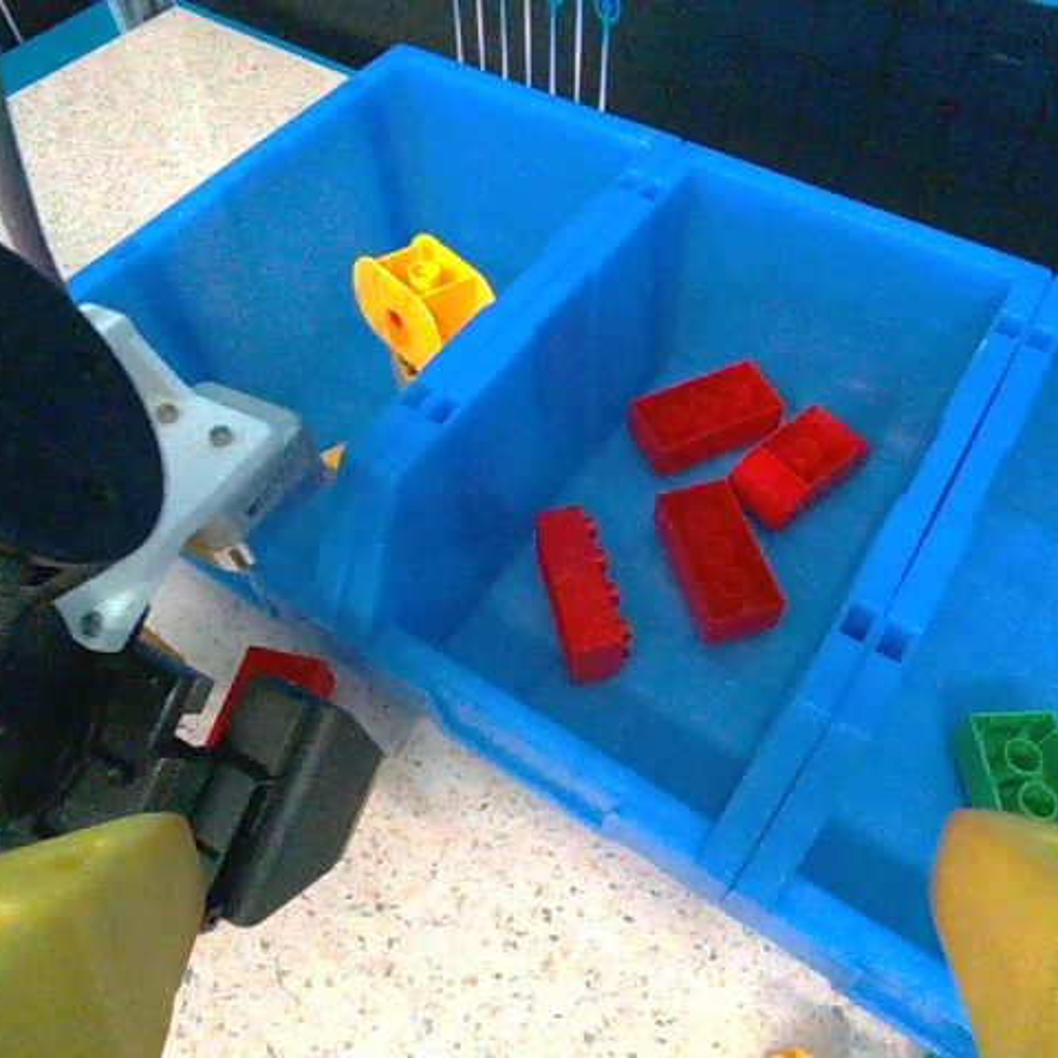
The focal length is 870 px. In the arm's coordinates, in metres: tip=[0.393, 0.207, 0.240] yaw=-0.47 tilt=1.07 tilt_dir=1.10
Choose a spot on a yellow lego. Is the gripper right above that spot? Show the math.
Yellow lego: at (419, 292)
Spot straight below the gripper: (565, 1045)
Gap right in the image ~ -0.057 m
Gap up in the image ~ 0.264 m
Image right, in the arm's axes = (cos(yaw), sin(yaw)) = (cos(-0.47), sin(-0.47)) = (0.892, -0.453)
Image up, in the arm's axes = (-sin(yaw), cos(yaw)) = (0.453, 0.892)
Move = gap right * image right + gap up * image up = -0.057 * (0.892, -0.453) + 0.264 * (0.453, 0.892) = (0.069, 0.261) m
Goal = tip + move = (0.393, 0.207) + (0.069, 0.261) = (0.462, 0.468) m
Length of the move = sqrt(0.069**2 + 0.261**2) = 0.270 m
Lined up (within 0.02 m)? 0.270 >= 0.02, so no
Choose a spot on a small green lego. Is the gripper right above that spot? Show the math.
Small green lego: at (1012, 754)
Spot straight below the gripper: (565, 1045)
Gap right in the image ~ 0.162 m
Gap up in the image ~ 0.087 m
Image right, in the arm's axes = (cos(yaw), sin(yaw)) = (cos(-0.47), sin(-0.47)) = (0.892, -0.453)
Image up, in the arm's axes = (-sin(yaw), cos(yaw)) = (0.453, 0.892)
Move = gap right * image right + gap up * image up = 0.162 * (0.892, -0.453) + 0.087 * (0.453, 0.892) = (0.184, 0.004) m
Goal = tip + move = (0.393, 0.207) + (0.184, 0.004) = (0.577, 0.211) m
Length of the move = sqrt(0.184**2 + 0.004**2) = 0.184 m
Lined up (within 0.02 m)? 0.184 >= 0.02, so no
